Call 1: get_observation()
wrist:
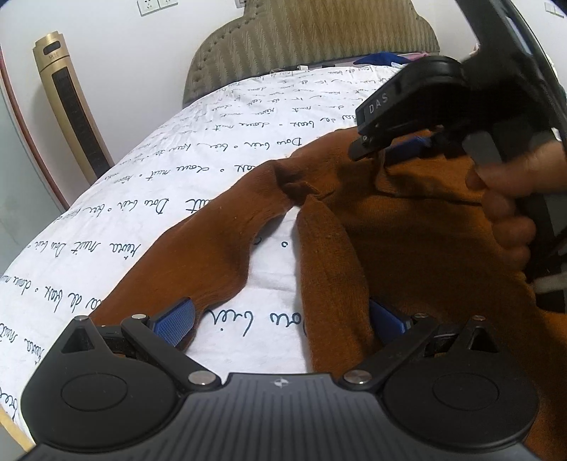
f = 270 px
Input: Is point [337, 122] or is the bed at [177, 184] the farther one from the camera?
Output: point [337, 122]
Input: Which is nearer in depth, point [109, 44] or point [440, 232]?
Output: point [440, 232]
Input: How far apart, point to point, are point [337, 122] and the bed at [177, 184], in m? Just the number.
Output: 0.251
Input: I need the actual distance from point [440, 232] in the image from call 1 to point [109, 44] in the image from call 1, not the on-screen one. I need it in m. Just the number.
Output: 1.276
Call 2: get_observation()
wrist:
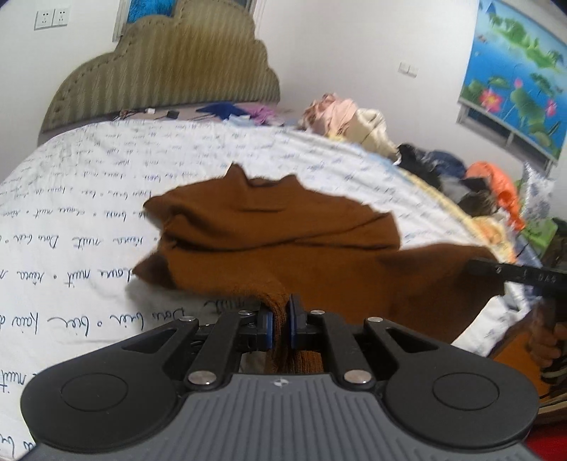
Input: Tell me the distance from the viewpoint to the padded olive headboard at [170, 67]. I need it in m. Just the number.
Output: 1.183
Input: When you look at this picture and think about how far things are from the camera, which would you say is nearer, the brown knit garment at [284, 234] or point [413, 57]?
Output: brown knit garment at [284, 234]
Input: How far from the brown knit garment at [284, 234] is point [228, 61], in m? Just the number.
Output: 1.717
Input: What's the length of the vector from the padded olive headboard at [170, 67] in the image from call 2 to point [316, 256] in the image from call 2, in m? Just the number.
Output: 1.434
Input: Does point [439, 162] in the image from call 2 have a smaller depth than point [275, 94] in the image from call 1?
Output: No.
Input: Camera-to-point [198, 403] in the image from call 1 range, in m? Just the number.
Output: 0.050
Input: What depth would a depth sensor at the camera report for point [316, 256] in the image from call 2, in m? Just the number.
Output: 0.370
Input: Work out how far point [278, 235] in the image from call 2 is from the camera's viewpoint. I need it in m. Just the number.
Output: 0.382
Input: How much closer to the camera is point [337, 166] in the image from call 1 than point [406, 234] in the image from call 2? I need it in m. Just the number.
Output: 0.252
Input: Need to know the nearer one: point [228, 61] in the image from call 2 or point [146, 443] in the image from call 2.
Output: point [146, 443] in the image from call 2
